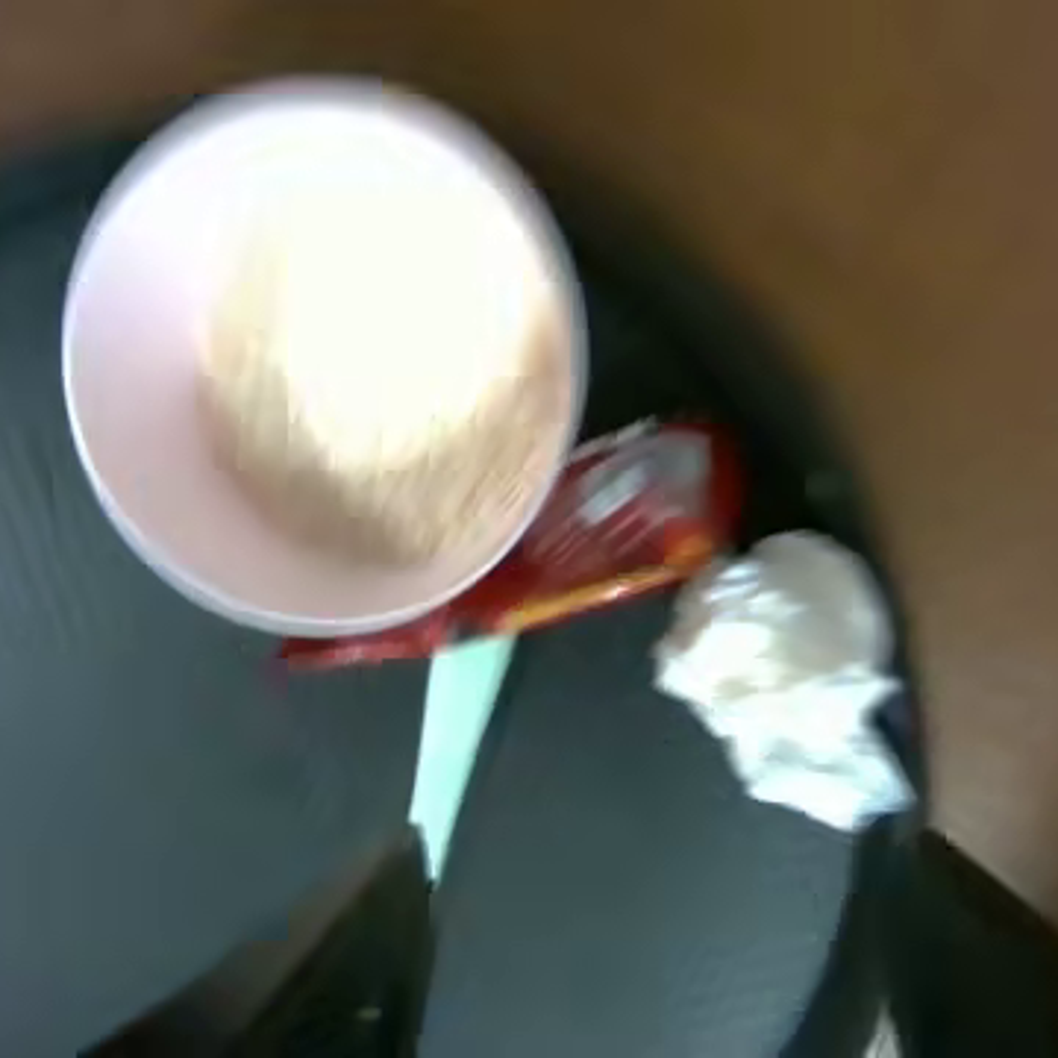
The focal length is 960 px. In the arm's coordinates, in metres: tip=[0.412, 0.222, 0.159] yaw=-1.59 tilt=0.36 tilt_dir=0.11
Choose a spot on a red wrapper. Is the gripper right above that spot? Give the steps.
Red wrapper: pixel (636, 524)
Going straight down, the gripper lands at: (685, 627)
Offset right in the image: about -0.011 m
Offset up in the image: about 0.025 m
Image right, in the arm's axes = (cos(yaw), sin(yaw)) = (cos(-1.59), sin(-1.59)) = (-0.019, -1.000)
Image up, in the arm's axes = (-sin(yaw), cos(yaw)) = (1.000, -0.019)
Move = offset right * image right + offset up * image up = -0.011 * (-0.019, -1.000) + 0.025 * (1.000, -0.019) = (0.025, 0.011) m
Target = tip + move = (0.412, 0.222) + (0.025, 0.011) = (0.437, 0.233) m
Length of the move = sqrt(0.025^2 + 0.011^2) = 0.027 m
Lined up (within 0.02 m)? 0.027 >= 0.02, so no
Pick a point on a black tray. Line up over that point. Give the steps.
Black tray: pixel (54, 797)
Going straight down, the gripper lands at: (685, 627)
Offset right in the image: about -0.189 m
Offset up in the image: about -0.062 m
Image right, in the arm's axes = (cos(yaw), sin(yaw)) = (cos(-1.59), sin(-1.59)) = (-0.019, -1.000)
Image up, in the arm's axes = (-sin(yaw), cos(yaw)) = (1.000, -0.019)
Move = offset right * image right + offset up * image up = -0.189 * (-0.019, -1.000) + (-0.062) * (1.000, -0.019) = (-0.058, 0.190) m
Target = tip + move = (0.412, 0.222) + (-0.058, 0.190) = (0.354, 0.412) m
Length of the move = sqrt((-0.058)^2 + 0.190^2) = 0.199 m
Lined up already (within 0.02 m)? 0.199 >= 0.02, so no
